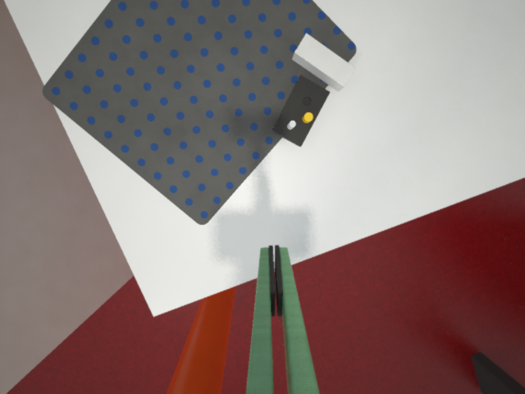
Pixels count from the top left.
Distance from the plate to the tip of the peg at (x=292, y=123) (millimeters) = 20mm
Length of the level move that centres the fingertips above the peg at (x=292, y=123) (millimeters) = 103mm
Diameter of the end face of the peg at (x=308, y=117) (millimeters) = 12mm
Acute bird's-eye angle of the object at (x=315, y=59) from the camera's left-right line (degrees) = 32 degrees
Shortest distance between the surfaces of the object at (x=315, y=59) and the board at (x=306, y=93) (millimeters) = 11mm
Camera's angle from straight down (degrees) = 8 degrees
